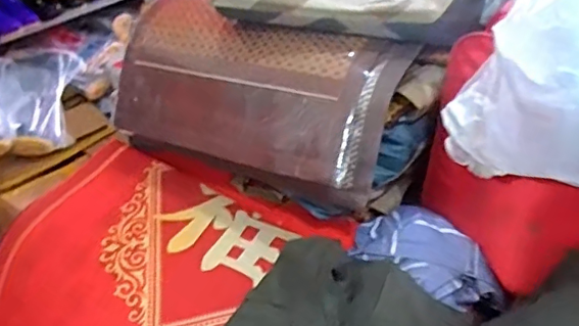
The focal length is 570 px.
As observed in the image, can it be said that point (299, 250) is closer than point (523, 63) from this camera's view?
No

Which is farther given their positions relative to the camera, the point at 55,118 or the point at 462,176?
the point at 55,118

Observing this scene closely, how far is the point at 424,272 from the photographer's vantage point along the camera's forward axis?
84.3 centimetres

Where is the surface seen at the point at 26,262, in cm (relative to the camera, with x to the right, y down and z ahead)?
(-43.8, 16.5, 95.5)

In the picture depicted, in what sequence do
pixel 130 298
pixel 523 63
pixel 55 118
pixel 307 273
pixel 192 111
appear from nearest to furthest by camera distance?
1. pixel 523 63
2. pixel 307 273
3. pixel 130 298
4. pixel 192 111
5. pixel 55 118

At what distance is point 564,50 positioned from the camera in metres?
0.568

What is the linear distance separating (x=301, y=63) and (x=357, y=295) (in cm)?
35.0

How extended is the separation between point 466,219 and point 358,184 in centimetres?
17.6

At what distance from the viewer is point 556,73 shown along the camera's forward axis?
0.562m

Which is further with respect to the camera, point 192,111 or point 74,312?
point 192,111

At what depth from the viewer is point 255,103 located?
0.907 m

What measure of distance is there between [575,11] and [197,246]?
642 mm

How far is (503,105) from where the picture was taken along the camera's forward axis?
1.993 feet

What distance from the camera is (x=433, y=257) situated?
2.788 feet

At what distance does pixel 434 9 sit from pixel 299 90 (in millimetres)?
222

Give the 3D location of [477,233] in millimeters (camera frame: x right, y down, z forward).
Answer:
(278, 104, 849)

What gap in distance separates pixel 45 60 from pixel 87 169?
1185mm

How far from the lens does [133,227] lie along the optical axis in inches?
38.54

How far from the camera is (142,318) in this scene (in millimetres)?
851

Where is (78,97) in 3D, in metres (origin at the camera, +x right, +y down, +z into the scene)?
(-0.777, -0.240, 2.096)

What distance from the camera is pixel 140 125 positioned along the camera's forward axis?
1066mm

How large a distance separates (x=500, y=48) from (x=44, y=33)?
6.146ft

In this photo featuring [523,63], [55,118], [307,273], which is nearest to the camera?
[523,63]
